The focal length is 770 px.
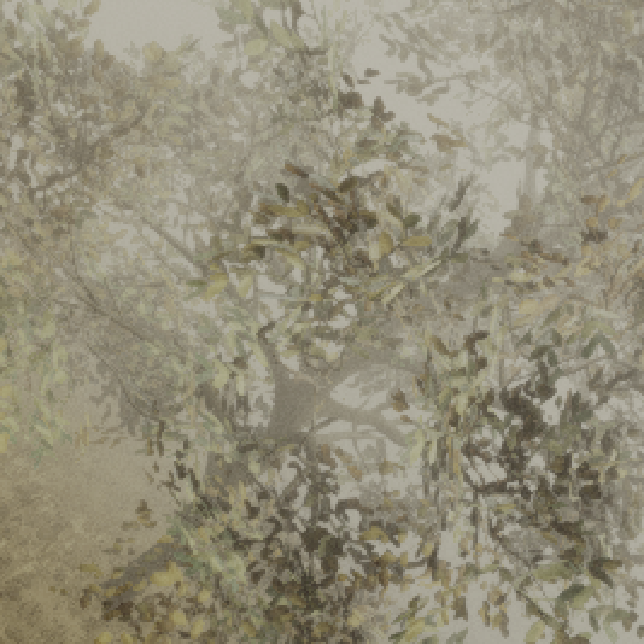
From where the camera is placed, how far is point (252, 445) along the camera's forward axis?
8367 mm

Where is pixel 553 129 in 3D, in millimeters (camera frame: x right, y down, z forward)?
(2372, -1933, 7599)

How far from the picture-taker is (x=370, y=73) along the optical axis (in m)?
5.00

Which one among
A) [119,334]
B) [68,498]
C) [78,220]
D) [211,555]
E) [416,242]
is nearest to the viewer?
[416,242]

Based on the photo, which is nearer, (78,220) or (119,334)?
(78,220)

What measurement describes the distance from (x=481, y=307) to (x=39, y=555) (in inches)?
299

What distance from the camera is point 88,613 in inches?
440

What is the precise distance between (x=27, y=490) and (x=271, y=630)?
684 centimetres

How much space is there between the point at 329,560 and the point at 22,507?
6335mm

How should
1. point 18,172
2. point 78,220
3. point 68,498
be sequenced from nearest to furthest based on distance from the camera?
1. point 18,172
2. point 78,220
3. point 68,498

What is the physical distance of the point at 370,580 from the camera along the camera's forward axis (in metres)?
7.79

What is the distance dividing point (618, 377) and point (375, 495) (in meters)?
10.1

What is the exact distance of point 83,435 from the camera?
8536 mm

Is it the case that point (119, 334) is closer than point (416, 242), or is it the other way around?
point (416, 242)

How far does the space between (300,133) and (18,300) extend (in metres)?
3.53

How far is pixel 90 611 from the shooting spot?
36.7ft

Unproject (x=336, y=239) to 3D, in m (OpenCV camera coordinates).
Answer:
(0.13, -0.48, 4.74)

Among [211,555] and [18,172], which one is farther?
[18,172]

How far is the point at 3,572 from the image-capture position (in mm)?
10643

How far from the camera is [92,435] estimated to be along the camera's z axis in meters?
18.3

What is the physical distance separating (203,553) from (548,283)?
14.4 feet

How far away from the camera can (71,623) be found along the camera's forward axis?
1058cm

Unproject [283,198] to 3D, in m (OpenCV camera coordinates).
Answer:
(-0.16, -0.68, 4.54)
